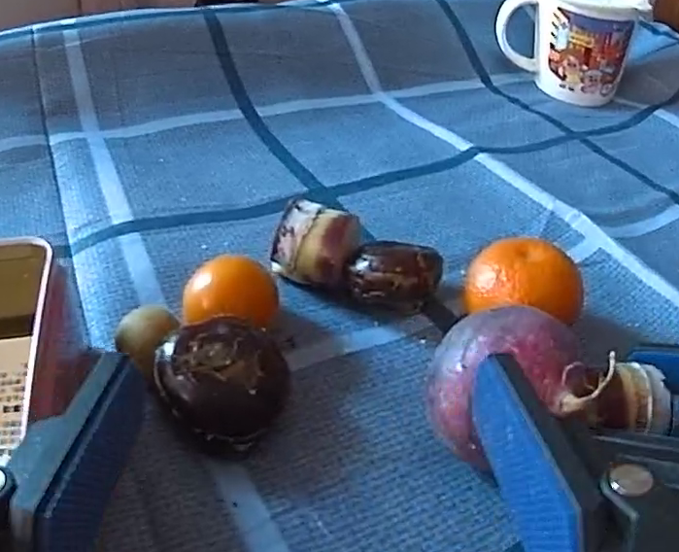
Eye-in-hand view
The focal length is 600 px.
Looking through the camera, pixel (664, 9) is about 215.6 centimeters away.
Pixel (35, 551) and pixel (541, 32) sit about 48.8 centimeters from each other.
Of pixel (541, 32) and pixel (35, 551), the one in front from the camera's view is pixel (35, 551).
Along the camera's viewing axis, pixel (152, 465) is 17.8 centimeters out.
